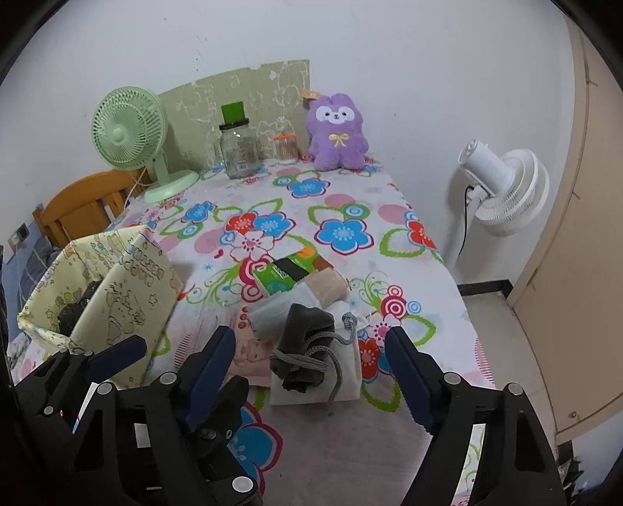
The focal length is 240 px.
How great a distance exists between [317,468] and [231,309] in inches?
7.05

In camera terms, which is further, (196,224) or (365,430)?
(196,224)

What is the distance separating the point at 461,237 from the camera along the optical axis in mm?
646

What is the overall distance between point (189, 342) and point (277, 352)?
12.8 centimetres

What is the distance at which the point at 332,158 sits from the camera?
1.609 feet

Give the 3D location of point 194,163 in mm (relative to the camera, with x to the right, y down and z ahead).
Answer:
(-355, -318, 628)

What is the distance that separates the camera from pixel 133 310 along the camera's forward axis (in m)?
0.179

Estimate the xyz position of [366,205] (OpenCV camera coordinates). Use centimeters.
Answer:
(9.5, -10.2, 38.3)

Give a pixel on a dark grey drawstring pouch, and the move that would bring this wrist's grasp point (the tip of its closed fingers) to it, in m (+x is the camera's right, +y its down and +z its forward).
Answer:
(304, 346), offset (-0.004, 0.013, 0.014)

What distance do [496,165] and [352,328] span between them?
596 millimetres

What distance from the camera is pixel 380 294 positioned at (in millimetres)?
245

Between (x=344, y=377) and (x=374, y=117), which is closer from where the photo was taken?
(x=344, y=377)

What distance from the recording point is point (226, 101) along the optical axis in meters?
0.511

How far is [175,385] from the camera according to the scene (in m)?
0.066

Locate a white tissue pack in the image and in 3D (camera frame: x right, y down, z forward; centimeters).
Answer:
(346,377), at (2.7, 8.2, 16.3)

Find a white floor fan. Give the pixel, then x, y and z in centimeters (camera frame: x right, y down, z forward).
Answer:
(502, 182), at (50.6, -22.1, 44.9)

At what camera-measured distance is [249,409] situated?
16.5cm

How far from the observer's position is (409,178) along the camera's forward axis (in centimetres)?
66.7

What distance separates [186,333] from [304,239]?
192 millimetres

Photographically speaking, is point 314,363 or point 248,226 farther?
point 248,226
